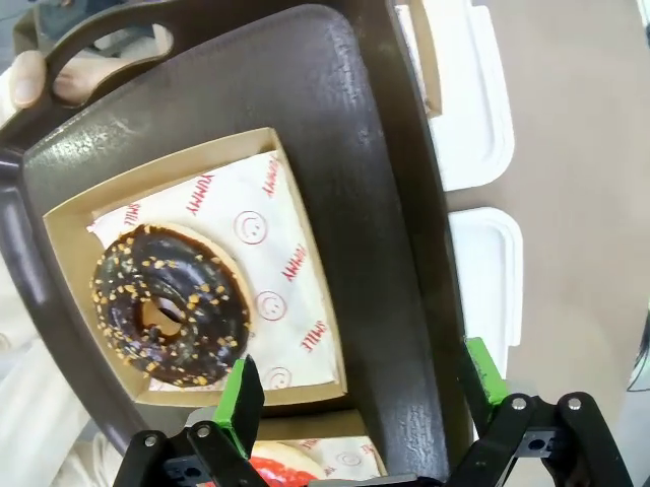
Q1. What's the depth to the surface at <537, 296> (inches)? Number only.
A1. 16

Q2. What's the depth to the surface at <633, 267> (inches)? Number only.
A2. 15

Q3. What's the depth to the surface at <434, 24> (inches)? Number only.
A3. 12

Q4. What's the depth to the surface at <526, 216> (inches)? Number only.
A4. 15

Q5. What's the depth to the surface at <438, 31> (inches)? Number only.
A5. 12

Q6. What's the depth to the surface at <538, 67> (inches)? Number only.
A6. 12

